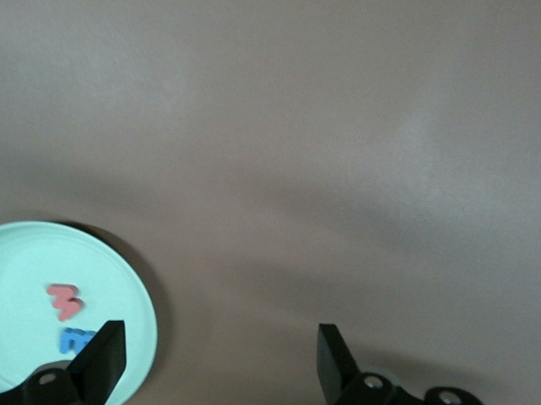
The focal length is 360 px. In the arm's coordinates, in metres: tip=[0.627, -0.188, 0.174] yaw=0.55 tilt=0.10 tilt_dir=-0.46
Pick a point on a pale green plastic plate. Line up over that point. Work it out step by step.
Pale green plastic plate: pixel (3, 328)
Where the gripper would land: (222, 240)
Error right in the picture ~ -0.213 m
Error up in the picture ~ -0.081 m
Picture right, in the arm's axes = (cos(yaw), sin(yaw)) = (cos(0.55), sin(0.55)) = (0.853, 0.523)
Picture up, in the arm's axes = (-sin(yaw), cos(yaw)) = (-0.523, 0.853)
Move = error right * picture right + error up * picture up = -0.213 * (0.853, 0.523) + (-0.081) * (-0.523, 0.853) = (-0.139, -0.180) m
Target = tip + move = (0.627, -0.188) + (-0.139, -0.180) = (0.488, -0.368) m
Distance to move = sqrt((-0.139)**2 + (-0.180)**2) = 0.227 m
Lined up before the move (within 0.02 m)? 0.227 >= 0.02, so no
